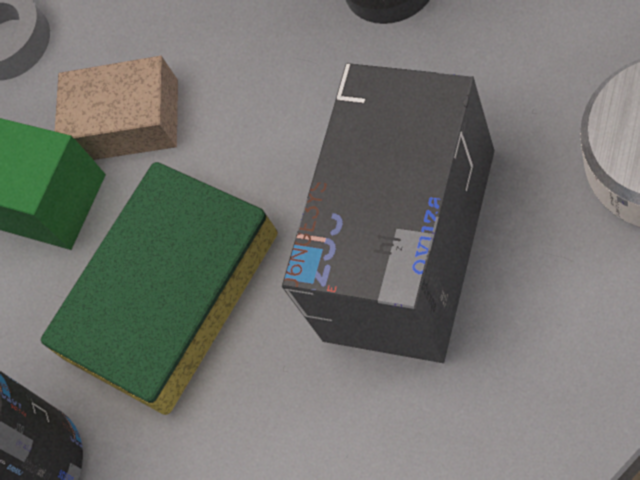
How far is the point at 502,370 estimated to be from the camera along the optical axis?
0.635 meters

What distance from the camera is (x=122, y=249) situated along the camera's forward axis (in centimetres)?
68.4

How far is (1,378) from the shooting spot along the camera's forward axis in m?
0.600

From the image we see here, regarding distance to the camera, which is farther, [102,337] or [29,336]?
[29,336]

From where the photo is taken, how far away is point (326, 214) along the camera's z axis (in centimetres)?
60.4

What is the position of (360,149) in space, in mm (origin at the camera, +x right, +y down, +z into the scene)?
(19, -43, 614)

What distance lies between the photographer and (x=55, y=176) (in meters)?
0.692

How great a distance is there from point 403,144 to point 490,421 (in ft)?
0.458

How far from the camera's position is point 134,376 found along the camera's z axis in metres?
0.652

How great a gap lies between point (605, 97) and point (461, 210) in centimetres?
9.1

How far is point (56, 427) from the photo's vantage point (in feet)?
2.105

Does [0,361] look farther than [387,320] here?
Yes

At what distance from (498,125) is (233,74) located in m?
0.158

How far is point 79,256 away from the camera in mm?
722

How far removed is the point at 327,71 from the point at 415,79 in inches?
4.62

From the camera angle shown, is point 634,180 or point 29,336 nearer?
point 634,180

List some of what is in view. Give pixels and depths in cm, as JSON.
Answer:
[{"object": "sponge", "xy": [160, 286], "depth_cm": 66.9}]

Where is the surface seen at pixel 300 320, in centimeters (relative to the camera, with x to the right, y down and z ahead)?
(-1.0, 4.1, 67.3)
